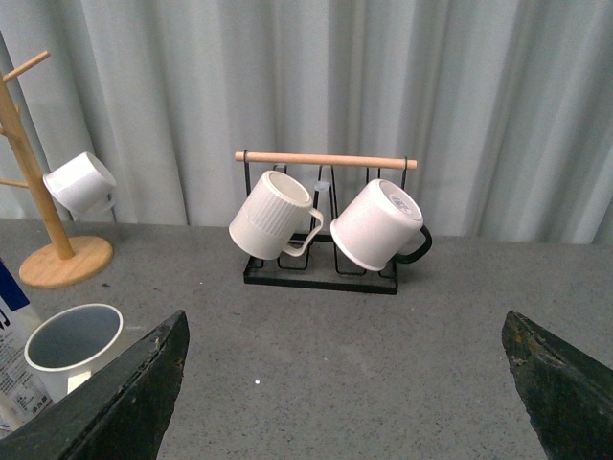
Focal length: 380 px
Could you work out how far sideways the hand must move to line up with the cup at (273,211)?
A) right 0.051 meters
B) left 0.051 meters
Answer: B
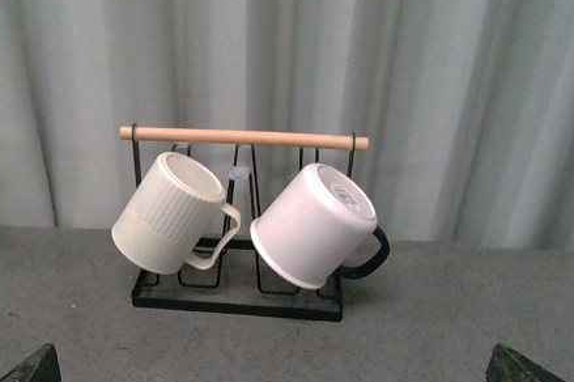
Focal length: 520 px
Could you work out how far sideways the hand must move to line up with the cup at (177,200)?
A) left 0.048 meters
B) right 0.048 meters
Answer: A
